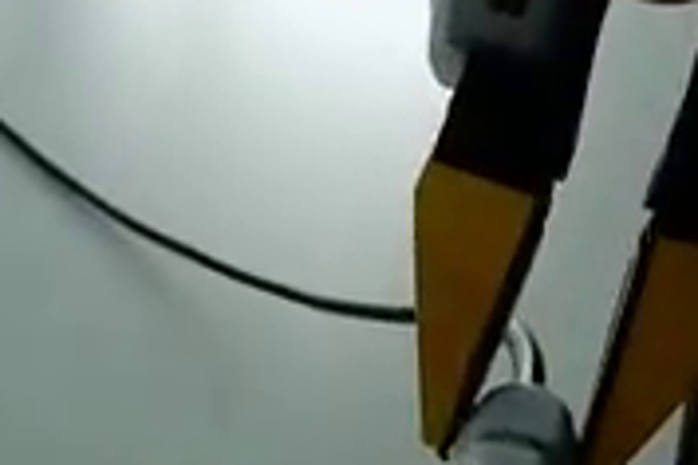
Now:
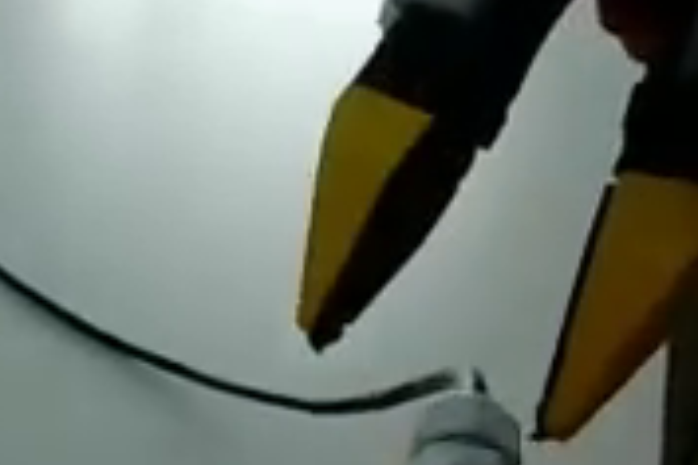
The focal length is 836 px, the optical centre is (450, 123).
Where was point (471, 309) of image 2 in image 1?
hidden
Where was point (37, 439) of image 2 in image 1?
[50, 335]
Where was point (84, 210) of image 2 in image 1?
[126, 123]
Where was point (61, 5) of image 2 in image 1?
out of view
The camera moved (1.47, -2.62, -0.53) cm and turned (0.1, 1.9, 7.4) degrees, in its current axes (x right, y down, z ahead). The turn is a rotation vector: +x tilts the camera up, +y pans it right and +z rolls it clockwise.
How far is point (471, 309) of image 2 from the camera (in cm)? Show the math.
Same point in image 1: hidden, so can't triangulate
Depth ≈ 44.5 cm
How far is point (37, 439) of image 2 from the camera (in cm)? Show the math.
Same point in image 1: (50, 335)
Lens distortion: too large to triangulate
Depth ≈ 30.7 cm
